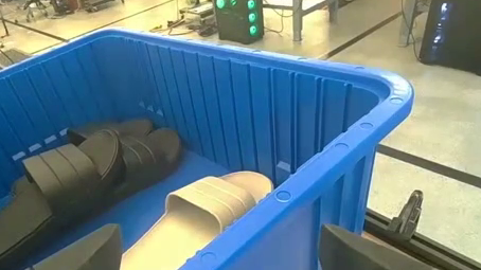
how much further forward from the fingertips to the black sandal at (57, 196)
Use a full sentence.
Counting only the direction the gripper points, the black sandal at (57, 196) is ahead of the jaw tips by 32.6 centimeters.
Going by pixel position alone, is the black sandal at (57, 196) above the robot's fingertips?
Yes.
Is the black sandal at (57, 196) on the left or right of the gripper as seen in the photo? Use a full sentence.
From the hand's current position, the black sandal at (57, 196) is to the left.
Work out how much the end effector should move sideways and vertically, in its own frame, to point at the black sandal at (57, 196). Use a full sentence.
It's 19.3 centimeters left and 12.2 centimeters down in the gripper's frame.
